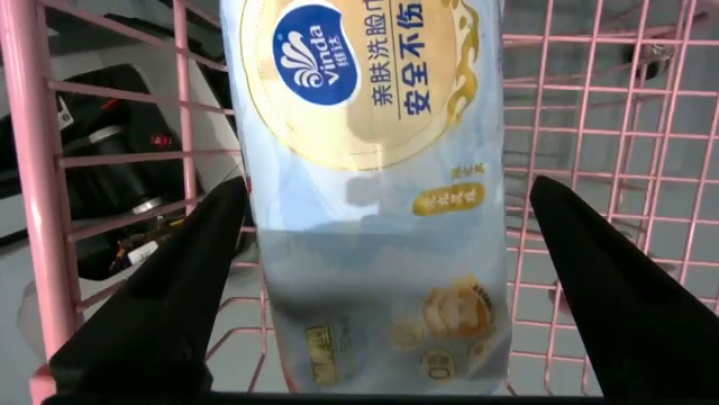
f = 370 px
Does the surface at 211,135 or the surface at 47,210 sit farther from the camera?
Answer: The surface at 211,135.
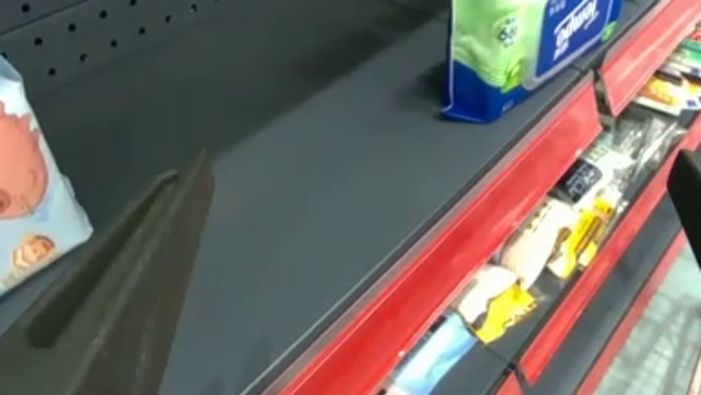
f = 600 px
Does the surface at 561,42 or the surface at 650,352 sit farther from the camera?
Answer: The surface at 650,352.
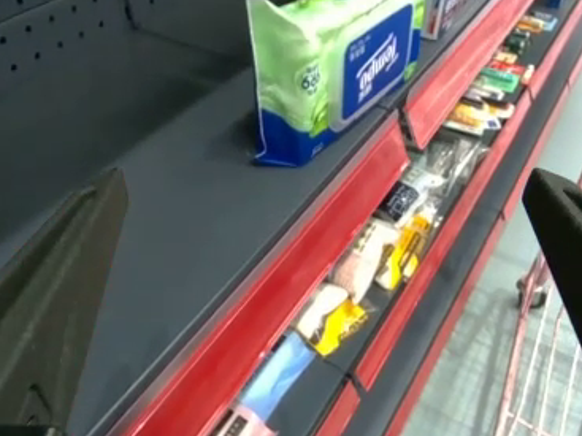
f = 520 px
Does the green wipes pack near 336,48 or the surface at 238,135 sit farther from the camera?
Answer: The surface at 238,135.
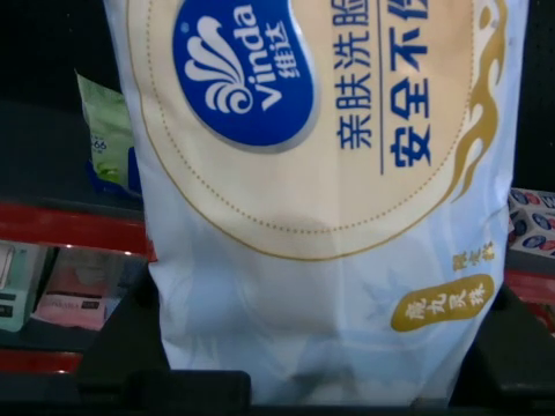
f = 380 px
Does the surface at 108,223 or the surface at 538,240 sit farther from the camera?
Answer: The surface at 538,240.
